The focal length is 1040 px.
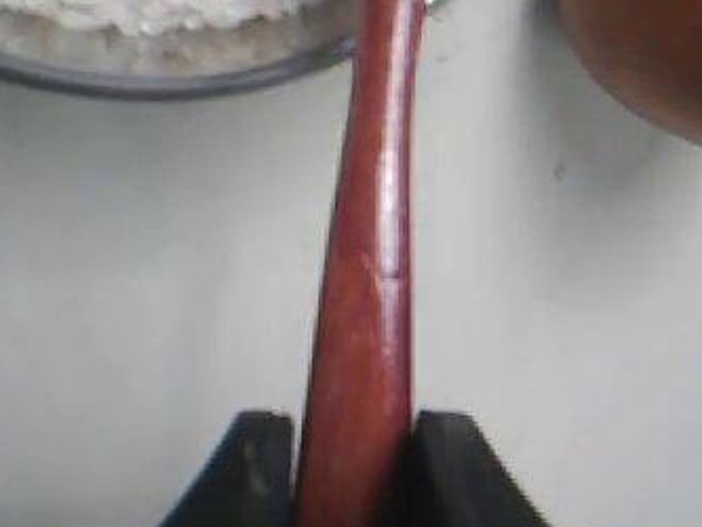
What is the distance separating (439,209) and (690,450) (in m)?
0.223

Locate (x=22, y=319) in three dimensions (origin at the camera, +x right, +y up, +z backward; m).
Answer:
(-0.070, -0.012, -0.223)

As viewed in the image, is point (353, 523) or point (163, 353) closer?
point (353, 523)

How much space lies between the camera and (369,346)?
0.108 m

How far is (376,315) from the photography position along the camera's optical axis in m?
0.109

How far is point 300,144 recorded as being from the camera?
23.8 centimetres

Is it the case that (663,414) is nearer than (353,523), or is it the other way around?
(353,523)

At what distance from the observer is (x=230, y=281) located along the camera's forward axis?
24.9 cm

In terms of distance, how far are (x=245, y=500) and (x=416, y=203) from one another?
18.0cm

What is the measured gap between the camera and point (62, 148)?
8.09 inches

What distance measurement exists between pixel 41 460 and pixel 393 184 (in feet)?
0.542

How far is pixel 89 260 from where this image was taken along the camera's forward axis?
22.4 cm

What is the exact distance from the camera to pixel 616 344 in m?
0.363

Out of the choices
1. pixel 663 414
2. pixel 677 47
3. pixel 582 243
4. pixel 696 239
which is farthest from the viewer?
pixel 663 414

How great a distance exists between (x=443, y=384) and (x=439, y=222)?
2.50 inches

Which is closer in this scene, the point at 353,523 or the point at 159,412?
the point at 353,523

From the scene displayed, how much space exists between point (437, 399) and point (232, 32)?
0.199 metres

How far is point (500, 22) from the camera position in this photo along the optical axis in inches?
9.87

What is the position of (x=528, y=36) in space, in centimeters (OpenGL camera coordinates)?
(4.5, 5.7, -25.8)

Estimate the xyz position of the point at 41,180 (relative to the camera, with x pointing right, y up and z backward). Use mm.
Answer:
(-62, 17, -207)

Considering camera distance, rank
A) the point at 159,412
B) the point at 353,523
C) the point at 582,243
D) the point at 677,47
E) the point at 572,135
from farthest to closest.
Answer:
the point at 582,243 > the point at 572,135 > the point at 159,412 > the point at 677,47 > the point at 353,523

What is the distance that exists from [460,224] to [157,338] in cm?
8.9

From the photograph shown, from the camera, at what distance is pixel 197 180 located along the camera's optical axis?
0.227 m
